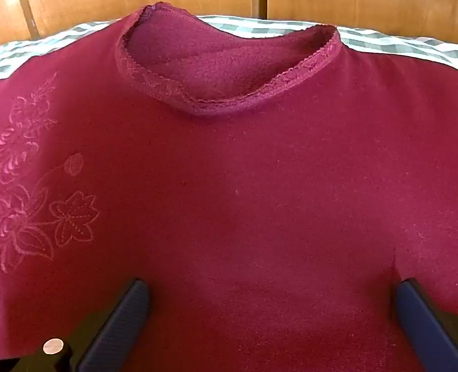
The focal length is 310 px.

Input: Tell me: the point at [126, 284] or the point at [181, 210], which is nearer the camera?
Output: point at [126, 284]
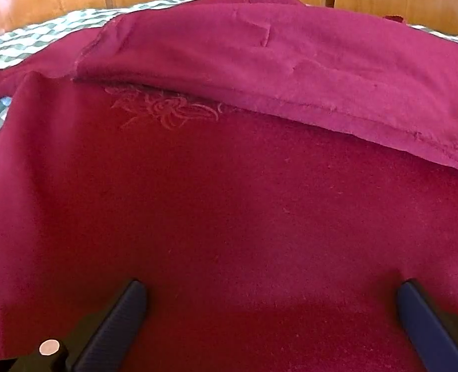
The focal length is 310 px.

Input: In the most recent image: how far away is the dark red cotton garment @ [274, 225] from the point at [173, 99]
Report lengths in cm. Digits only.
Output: 9.6
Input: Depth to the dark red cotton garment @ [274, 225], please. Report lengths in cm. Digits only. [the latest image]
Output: 11.1
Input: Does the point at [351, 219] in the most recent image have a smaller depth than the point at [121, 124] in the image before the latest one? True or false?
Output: true
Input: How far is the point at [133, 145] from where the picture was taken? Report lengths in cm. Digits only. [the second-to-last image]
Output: 13.5
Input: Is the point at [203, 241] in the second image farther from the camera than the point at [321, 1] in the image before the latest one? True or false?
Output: false
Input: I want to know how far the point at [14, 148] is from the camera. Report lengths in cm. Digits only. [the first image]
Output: 14.5
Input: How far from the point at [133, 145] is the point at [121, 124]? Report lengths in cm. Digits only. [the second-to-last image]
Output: 1.6
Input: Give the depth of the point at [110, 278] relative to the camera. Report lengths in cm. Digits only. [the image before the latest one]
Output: 10.1
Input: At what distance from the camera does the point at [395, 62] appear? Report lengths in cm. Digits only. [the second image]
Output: 15.8
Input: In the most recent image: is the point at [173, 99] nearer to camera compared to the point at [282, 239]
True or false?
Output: false
